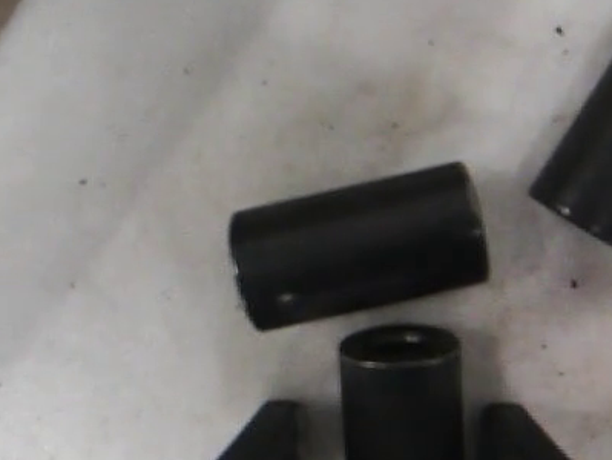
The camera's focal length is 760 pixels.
Query: Can you tell how far the spot at (45, 57) is from the camera?
Result: Around 0.121 meters.
Query: What is the distance between the camera and the spot at (405, 417)?
Result: Roughly 0.104 meters.
Query: Please tell me the depth of the spot at (562, 92) as seen from the camera.
Result: Maybe 0.113 meters.
Query: I'd like the distance from the camera to the spot at (471, 427).
Result: Its depth is about 0.123 meters.
Query: What's the depth to the spot at (95, 192)?
Result: About 0.124 meters.
Query: Range to the spot at (180, 154)?
Result: It's about 0.121 meters away.
